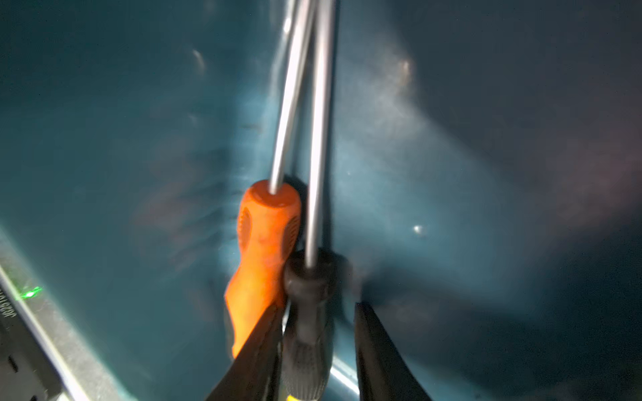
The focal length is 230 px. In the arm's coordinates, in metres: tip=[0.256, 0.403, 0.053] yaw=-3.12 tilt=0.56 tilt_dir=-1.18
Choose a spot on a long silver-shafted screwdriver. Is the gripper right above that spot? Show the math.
Long silver-shafted screwdriver: at (308, 276)
Going straight down, the gripper lands at: (317, 322)
Offset right in the image ≈ -0.001 m
Offset up in the image ≈ 0.022 m
Image right, in the arm's axes = (cos(yaw), sin(yaw)) = (cos(-3.12), sin(-3.12)) = (-1.000, -0.022)
Image up, in the arm's axes = (-sin(yaw), cos(yaw)) = (0.022, -1.000)
Move = offset right · image right + offset up · image up = -0.001 · (-1.000, -0.022) + 0.022 · (0.022, -1.000) = (0.001, -0.022) m
Target = tip + move = (0.256, 0.403) + (0.001, -0.022) = (0.257, 0.381) m
Length of the move = √(0.001² + (-0.022)²) = 0.022 m
Lined up (within 0.02 m)? 0.022 ≥ 0.02, so no
